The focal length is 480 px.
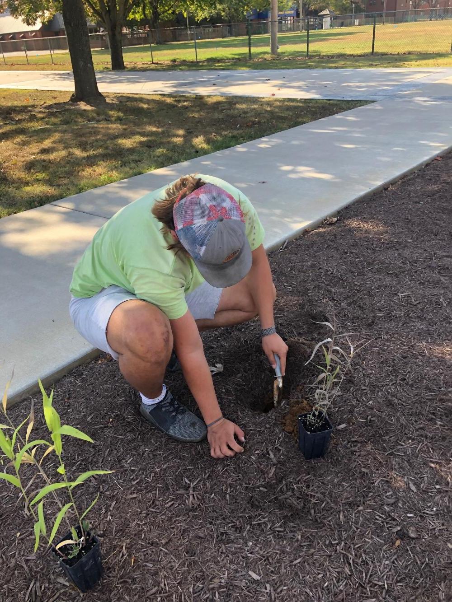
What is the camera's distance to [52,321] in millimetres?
2990

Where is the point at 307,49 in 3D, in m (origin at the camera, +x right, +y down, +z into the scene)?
(3.44, -10.67, 20.52)

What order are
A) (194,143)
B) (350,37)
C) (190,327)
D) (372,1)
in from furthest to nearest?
(372,1) > (350,37) > (194,143) > (190,327)

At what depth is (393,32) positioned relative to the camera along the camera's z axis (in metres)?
30.9

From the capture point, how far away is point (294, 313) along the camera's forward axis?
2945mm

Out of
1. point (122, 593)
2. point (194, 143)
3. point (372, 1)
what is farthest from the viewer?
point (372, 1)

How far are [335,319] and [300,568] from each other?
1.49m

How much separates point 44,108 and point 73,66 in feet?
3.69

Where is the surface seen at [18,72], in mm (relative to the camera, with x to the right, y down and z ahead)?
(-9266, -10184, 21562)

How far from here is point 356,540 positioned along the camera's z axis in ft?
5.55

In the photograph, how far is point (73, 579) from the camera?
1526 mm

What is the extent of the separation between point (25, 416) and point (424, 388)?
6.33ft

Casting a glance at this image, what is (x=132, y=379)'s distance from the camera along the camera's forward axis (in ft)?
6.59

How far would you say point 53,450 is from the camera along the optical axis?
2.18m

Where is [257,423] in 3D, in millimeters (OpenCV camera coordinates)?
(143, 551, 2174)

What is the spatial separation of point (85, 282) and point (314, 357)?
3.90 ft

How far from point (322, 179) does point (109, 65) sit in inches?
841

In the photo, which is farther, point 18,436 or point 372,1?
point 372,1

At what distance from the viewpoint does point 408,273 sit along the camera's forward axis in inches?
129

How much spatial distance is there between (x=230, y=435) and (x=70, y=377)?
1.05 metres

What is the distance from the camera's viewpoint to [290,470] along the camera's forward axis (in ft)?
6.42

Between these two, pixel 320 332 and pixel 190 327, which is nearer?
pixel 190 327

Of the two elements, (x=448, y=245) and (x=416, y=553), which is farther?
(x=448, y=245)
